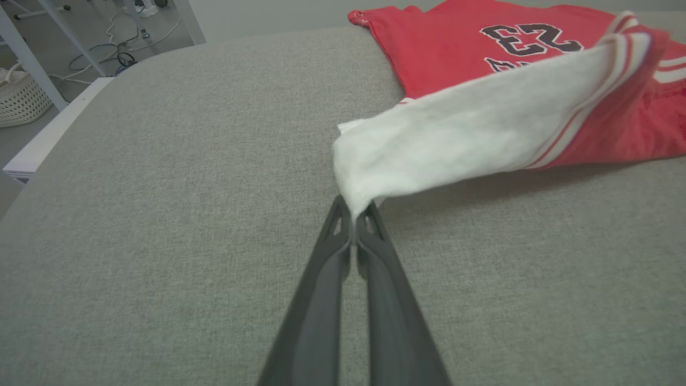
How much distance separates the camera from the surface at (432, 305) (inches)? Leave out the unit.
5.3
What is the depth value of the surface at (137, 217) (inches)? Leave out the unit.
6.9
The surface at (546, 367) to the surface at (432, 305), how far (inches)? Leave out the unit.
2.3
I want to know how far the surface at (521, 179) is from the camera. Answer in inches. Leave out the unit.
6.7
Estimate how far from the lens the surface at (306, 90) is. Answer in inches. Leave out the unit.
9.4
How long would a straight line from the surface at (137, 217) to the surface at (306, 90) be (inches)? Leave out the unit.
6.5
